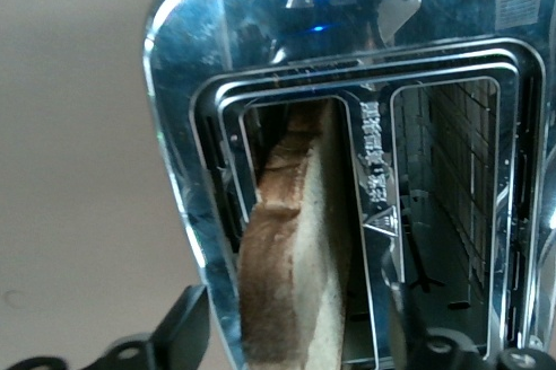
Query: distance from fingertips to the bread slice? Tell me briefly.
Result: About 1.4in straight-line.
